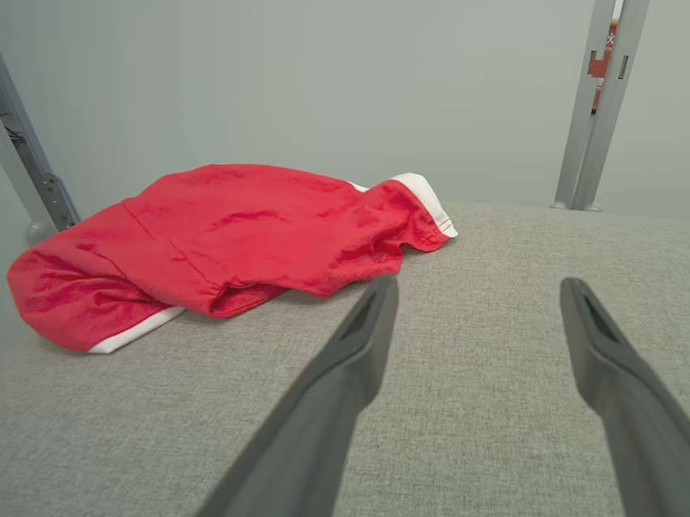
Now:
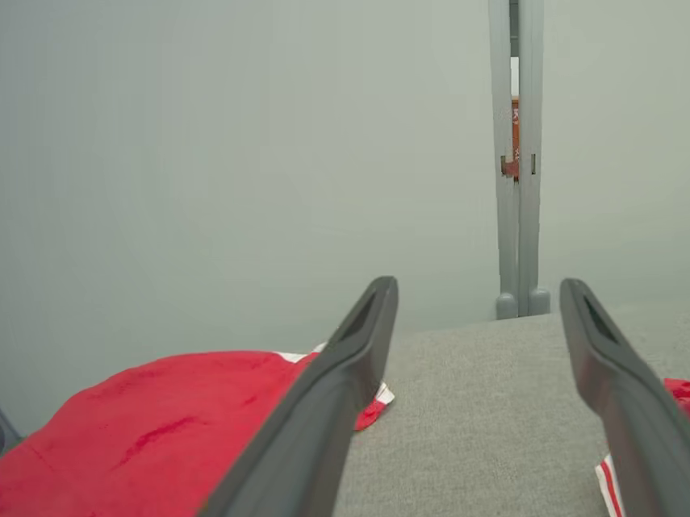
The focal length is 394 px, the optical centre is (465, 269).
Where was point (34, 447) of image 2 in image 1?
[128, 208]
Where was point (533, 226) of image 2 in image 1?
[605, 138]
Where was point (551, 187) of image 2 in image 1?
[635, 98]
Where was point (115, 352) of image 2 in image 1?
hidden
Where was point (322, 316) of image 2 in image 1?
hidden
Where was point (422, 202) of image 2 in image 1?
[499, 88]
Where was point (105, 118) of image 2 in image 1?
out of view
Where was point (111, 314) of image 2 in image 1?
[184, 146]
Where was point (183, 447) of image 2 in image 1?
[264, 231]
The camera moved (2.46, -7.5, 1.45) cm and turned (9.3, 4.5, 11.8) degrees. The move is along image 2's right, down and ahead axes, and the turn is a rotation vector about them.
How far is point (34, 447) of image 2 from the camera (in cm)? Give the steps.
In image 1: (128, 208)
Lens distortion: too large to triangulate
Estimated depth ≈ 27.4 cm
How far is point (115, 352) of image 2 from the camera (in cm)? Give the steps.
In image 1: hidden, so can't triangulate
Estimated depth ≈ 67.0 cm
